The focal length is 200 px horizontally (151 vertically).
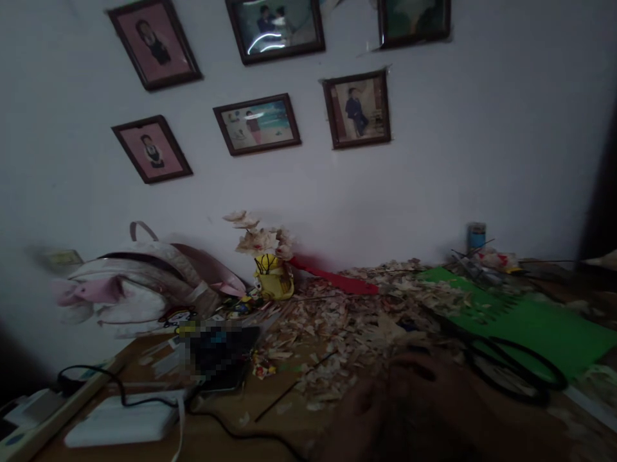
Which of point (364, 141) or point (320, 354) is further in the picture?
point (364, 141)

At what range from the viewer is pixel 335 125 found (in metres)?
0.52

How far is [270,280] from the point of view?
59.0 cm

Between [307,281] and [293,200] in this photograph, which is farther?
[307,281]

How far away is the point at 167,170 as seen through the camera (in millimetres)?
595

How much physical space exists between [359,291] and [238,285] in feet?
1.36

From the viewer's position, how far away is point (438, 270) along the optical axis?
0.58 m

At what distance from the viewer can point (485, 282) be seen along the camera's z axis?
0.53 metres

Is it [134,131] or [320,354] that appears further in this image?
[134,131]

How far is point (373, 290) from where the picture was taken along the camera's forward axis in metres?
0.56

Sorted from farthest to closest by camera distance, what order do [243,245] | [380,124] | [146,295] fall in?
1. [380,124]
2. [146,295]
3. [243,245]

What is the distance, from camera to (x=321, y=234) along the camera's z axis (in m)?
0.66

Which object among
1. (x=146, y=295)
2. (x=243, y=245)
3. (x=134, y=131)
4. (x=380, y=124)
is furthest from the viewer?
(x=134, y=131)

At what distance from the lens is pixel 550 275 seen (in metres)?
0.53

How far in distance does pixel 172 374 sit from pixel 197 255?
38.8 cm

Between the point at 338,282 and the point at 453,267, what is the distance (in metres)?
0.38

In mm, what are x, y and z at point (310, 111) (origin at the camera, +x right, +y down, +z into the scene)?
(6, -413, 516)

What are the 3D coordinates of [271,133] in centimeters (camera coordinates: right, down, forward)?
(-10.0, -34.7, 53.6)

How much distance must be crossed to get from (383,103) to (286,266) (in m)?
0.64

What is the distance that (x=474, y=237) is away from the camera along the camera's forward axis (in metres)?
0.59

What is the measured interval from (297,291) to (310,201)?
1.229ft

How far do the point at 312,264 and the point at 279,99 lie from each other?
62.0 centimetres

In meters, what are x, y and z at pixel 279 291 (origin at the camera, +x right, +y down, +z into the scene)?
(-0.088, 0.242, 0.607)
